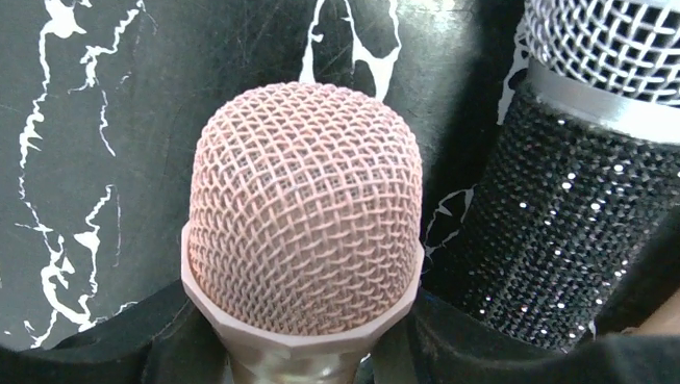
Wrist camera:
Weighing the black glitter microphone at pixel (581,201) against pixel (467,223) for camera distance, the nearer is the black glitter microphone at pixel (581,201).
From where the picture was taken, pixel (434,234) is about 148mm away.
The range from the camera to pixel (432,161) is 135mm.
